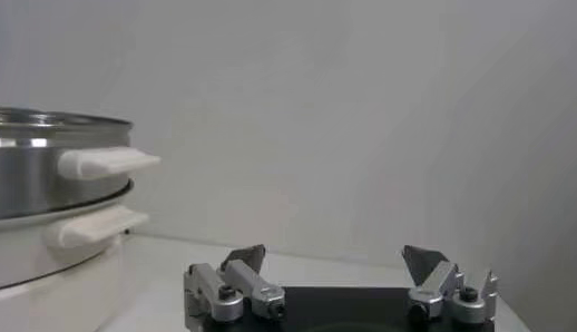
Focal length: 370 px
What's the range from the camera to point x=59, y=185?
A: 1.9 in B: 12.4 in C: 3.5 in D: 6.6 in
B

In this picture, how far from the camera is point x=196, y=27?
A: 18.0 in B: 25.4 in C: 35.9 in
B

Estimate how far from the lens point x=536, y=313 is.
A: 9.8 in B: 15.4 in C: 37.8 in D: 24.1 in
D

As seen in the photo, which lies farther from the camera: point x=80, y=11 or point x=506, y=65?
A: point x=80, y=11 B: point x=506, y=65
A

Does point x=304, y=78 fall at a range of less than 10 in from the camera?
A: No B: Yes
A

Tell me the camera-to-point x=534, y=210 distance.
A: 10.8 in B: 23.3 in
B

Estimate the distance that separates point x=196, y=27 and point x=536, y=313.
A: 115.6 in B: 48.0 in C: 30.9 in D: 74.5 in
C

